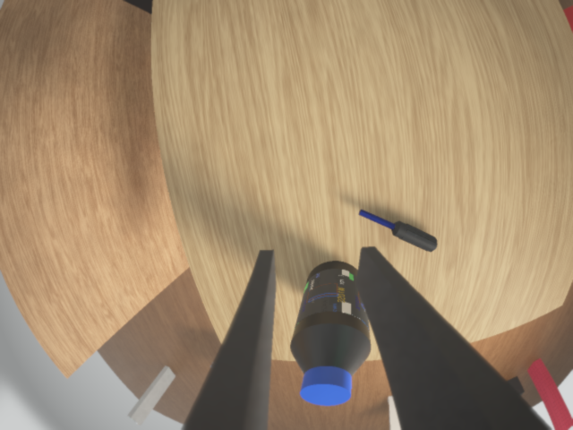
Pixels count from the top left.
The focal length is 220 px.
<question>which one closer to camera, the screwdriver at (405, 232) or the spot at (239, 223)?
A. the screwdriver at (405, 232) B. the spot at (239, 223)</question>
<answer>A</answer>
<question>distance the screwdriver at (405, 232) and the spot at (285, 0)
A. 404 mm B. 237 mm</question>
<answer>B</answer>
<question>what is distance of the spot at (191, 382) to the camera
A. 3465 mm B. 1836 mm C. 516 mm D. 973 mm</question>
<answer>B</answer>
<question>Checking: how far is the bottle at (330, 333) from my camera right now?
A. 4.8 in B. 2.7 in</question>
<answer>A</answer>
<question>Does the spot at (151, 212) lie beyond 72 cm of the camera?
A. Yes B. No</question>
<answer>B</answer>
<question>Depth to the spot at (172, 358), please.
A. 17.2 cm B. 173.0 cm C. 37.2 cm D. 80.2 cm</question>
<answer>B</answer>
